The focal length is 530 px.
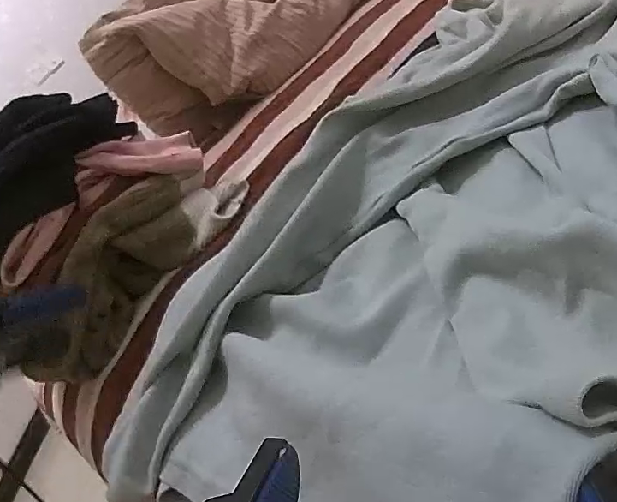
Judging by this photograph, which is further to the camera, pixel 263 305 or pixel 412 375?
pixel 263 305

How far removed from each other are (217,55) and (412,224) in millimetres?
585

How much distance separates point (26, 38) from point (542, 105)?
8.486 ft

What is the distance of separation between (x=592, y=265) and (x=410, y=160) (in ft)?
0.56

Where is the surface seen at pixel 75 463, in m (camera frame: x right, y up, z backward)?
(-0.929, -0.761, -1.761)

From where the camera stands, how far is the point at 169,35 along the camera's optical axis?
28.01 inches

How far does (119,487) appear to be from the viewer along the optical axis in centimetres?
27.8

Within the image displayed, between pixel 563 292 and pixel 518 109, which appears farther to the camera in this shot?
pixel 518 109

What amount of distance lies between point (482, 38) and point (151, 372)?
33.7cm

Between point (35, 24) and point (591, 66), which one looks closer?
point (591, 66)

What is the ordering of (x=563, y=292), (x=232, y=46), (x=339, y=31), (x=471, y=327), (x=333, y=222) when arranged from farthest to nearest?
(x=339, y=31)
(x=232, y=46)
(x=333, y=222)
(x=471, y=327)
(x=563, y=292)

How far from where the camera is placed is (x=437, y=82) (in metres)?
0.32

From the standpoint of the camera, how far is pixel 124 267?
1.688 feet

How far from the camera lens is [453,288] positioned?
0.700 ft

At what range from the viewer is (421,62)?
0.42 m

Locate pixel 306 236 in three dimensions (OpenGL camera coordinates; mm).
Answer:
(-1, 9, -315)

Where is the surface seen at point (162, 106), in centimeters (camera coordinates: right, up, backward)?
(-23.3, 22.5, -78.1)

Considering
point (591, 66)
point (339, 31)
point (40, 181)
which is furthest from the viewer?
point (339, 31)

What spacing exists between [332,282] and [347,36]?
23.96 inches

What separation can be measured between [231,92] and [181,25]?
0.436 ft

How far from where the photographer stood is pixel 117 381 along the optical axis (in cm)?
44.7

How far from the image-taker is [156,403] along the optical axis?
28.6cm

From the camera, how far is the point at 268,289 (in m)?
0.31
